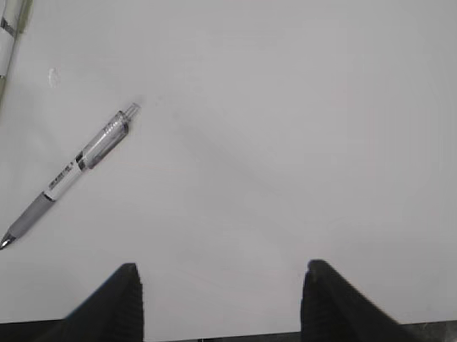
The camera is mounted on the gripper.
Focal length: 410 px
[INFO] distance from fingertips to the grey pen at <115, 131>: 21.7 cm
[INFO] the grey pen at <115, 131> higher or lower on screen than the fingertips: higher
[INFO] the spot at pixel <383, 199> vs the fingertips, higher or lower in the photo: higher
